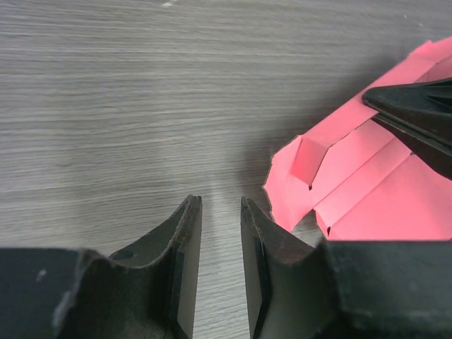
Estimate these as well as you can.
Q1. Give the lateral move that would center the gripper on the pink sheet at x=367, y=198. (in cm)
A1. right 13.3 cm

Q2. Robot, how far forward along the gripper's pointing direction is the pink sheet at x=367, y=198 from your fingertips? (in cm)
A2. about 6.0 cm

